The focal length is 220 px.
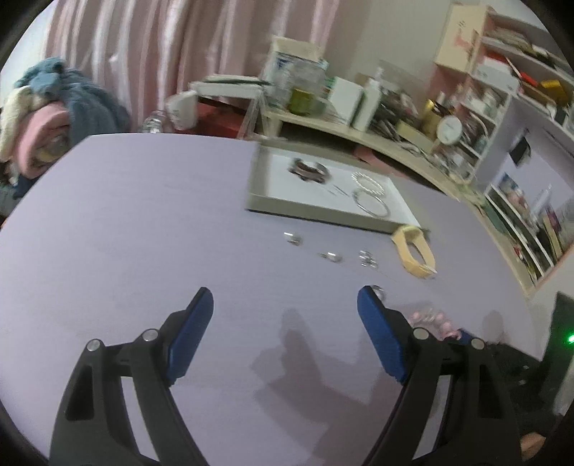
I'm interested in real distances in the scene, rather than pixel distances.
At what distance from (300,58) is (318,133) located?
0.332 m

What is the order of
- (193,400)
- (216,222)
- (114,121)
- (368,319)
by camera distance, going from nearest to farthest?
1. (368,319)
2. (193,400)
3. (216,222)
4. (114,121)

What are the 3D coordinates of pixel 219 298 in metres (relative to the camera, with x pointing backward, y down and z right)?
(-0.188, 0.058, -0.061)

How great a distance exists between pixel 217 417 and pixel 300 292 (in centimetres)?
14.1

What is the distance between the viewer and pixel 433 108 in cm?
92.9

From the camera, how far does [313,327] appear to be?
18.9 centimetres

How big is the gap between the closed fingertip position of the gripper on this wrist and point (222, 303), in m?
0.083

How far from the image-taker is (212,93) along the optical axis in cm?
54.8

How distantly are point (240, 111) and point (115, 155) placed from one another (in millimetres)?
600

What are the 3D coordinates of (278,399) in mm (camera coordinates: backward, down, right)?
(-136, 128, -6)

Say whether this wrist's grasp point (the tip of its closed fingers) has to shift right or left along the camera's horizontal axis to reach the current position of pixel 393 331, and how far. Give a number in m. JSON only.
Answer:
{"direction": "right", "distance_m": 0.043}

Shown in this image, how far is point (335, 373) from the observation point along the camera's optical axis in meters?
0.161

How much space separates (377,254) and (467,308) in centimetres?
19.2

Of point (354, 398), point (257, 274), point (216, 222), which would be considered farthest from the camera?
point (216, 222)

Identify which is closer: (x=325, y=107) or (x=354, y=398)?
(x=354, y=398)

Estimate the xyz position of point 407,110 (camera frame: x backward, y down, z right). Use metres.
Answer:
(-0.913, -0.665, 0.646)

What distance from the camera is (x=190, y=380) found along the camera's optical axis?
130mm

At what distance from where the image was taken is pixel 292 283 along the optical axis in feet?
0.719

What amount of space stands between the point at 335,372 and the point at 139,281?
19.9cm

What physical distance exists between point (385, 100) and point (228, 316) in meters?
1.152

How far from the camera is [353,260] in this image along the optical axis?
0.260m

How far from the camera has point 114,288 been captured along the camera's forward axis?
159 mm

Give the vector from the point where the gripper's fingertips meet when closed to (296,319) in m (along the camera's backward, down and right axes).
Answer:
(-0.060, 0.043, 0.010)

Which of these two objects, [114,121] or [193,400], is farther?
[114,121]

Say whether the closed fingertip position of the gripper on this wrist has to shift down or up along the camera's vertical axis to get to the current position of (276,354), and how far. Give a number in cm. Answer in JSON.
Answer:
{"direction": "down", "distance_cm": 6.5}

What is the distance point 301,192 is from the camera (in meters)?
0.337

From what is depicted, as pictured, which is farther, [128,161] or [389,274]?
[128,161]
